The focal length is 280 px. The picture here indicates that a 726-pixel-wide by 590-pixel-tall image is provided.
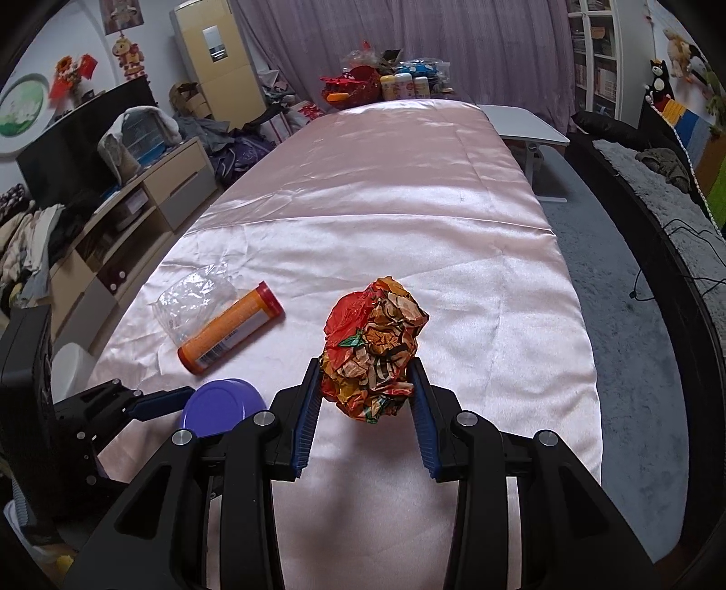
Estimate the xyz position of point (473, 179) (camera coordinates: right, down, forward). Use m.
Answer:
(0.138, -0.149, 0.306)

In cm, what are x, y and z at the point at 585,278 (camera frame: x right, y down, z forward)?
(63.9, -5.8, 61.1)

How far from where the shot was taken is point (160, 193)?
113.2cm

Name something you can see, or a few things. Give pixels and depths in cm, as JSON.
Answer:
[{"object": "crumpled orange-red wrapper", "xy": [375, 350], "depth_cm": 9.9}, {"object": "pink satin sheet", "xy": [409, 204], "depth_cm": 28.8}, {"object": "red basket", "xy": [354, 86], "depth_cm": 72.8}, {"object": "white side table", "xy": [527, 123], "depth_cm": 82.3}]

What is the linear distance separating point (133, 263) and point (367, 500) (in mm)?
1622

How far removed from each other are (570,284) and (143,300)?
48.5 cm

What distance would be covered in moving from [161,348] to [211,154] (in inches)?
68.25

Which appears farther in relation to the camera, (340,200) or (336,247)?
(340,200)

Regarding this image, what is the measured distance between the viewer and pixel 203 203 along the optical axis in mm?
1430

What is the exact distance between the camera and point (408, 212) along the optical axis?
10.96 inches

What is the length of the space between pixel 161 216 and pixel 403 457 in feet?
5.323

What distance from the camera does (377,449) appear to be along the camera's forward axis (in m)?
0.142

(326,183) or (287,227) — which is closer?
(287,227)

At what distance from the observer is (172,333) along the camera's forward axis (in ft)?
0.692

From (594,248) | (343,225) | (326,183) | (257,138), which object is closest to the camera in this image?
(343,225)

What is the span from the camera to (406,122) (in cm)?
53.0

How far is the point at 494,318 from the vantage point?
179 mm

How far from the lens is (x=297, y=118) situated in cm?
180.8
